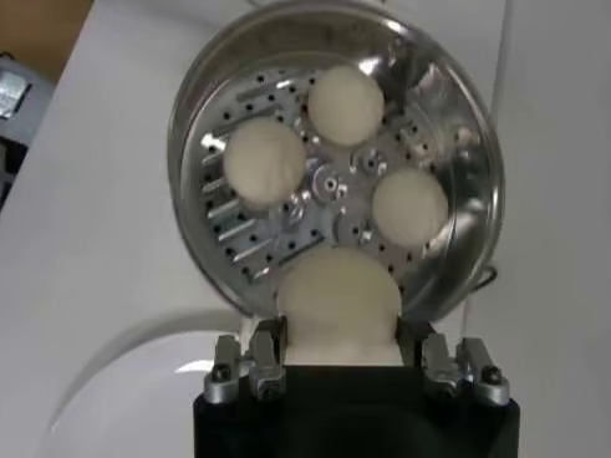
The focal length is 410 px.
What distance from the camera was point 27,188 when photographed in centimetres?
48.3

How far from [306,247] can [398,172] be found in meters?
0.121

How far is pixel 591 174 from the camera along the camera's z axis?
0.688 meters

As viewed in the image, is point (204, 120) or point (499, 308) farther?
point (499, 308)

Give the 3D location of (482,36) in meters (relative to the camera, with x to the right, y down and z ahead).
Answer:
(0.314, -0.340, 0.717)

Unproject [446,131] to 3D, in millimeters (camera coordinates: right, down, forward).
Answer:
(148, -103, 429)

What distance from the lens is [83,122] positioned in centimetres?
51.2

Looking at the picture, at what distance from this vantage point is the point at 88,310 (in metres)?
0.468

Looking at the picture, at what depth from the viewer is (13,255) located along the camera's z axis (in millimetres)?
464

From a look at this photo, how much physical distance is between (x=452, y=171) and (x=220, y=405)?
361 millimetres

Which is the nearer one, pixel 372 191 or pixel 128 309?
pixel 372 191

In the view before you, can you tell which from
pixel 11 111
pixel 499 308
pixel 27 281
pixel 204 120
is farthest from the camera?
pixel 11 111

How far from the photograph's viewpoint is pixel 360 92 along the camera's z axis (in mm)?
393

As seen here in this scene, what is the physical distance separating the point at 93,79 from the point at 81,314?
289 millimetres

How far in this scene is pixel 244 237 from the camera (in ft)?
1.245

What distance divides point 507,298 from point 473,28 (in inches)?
18.61

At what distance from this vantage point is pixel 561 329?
60.5cm

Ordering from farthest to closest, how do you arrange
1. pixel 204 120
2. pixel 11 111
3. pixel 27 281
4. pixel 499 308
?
pixel 11 111 > pixel 499 308 > pixel 27 281 > pixel 204 120

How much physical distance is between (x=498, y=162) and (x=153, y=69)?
0.438 m

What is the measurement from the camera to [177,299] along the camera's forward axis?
0.491m

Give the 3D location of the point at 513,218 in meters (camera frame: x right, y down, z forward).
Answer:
(0.325, -0.016, 0.629)

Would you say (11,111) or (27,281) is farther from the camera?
(11,111)

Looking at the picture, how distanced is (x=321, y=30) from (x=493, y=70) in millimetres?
448
